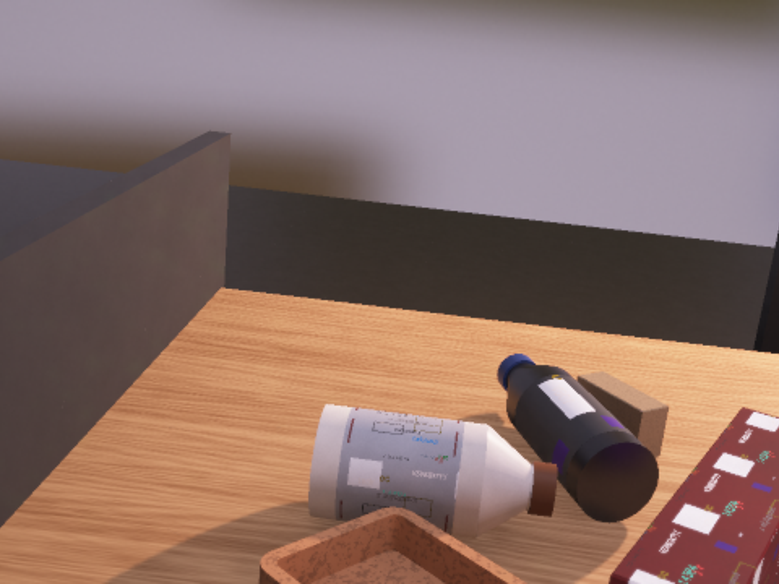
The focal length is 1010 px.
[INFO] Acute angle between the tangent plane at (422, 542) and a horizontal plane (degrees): 89
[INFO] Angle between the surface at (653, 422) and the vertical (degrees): 0
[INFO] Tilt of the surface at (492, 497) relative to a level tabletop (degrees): 81
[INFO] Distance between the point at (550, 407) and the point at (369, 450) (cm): 15.1
